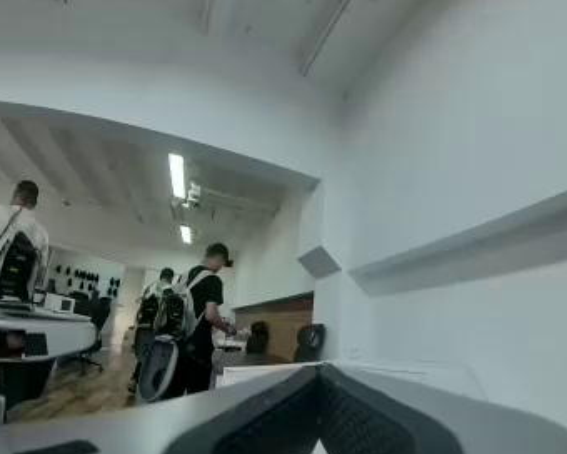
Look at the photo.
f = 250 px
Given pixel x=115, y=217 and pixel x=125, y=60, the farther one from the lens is pixel x=115, y=217.
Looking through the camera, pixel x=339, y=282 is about 5 feet away.
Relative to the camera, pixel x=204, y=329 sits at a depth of 6 feet.
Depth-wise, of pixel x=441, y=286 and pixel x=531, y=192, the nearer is pixel x=531, y=192.
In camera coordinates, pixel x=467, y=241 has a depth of 3 feet.
